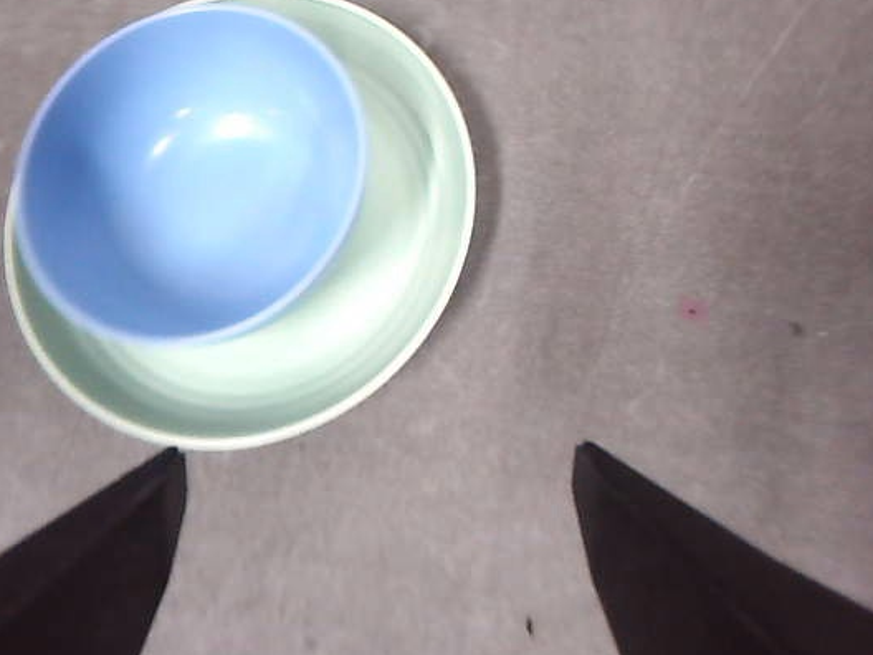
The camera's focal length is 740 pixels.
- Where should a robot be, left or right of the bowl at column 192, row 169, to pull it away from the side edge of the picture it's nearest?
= right
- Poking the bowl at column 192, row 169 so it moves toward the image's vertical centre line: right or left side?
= left
